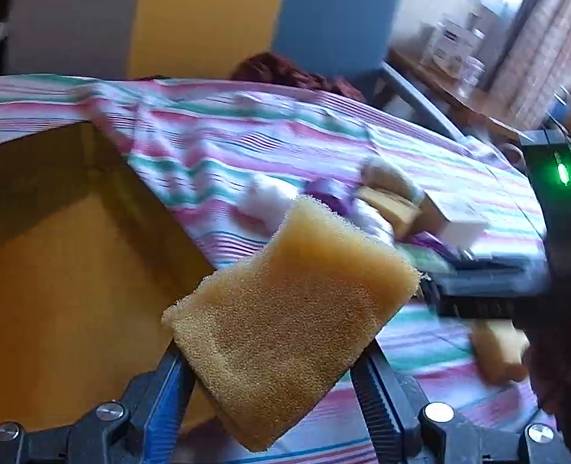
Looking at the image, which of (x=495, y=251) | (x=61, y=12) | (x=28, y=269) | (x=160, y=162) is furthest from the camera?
(x=61, y=12)

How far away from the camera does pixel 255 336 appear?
0.346 ft

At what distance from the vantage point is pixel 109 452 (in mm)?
60

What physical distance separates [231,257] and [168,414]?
0.696 ft

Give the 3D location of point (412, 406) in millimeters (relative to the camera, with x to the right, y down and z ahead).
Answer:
(31, 41, 76)

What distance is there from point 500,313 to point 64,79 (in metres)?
0.565

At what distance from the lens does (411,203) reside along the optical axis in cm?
40.5

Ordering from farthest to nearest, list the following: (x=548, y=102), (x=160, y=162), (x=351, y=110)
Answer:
(x=548, y=102) → (x=351, y=110) → (x=160, y=162)

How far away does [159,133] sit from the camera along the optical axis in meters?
0.387

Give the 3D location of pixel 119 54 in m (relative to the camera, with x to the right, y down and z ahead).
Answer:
(-0.439, -0.480, 0.823)

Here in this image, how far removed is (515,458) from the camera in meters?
0.057

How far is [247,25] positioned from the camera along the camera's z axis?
880 mm

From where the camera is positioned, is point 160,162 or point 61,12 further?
point 61,12

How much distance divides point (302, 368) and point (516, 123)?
182.8cm

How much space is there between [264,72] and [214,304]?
27.24 inches

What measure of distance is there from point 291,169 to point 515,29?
1.645m

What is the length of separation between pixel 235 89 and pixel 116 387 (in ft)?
1.619

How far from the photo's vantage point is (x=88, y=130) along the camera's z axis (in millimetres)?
291

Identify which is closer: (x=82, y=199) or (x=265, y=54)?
(x=82, y=199)

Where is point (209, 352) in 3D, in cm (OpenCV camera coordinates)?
(-2.2, 3.6, 10.3)

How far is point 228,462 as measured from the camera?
0.182 metres

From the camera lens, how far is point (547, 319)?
0.152 meters

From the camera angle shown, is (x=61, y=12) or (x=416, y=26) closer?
(x=61, y=12)
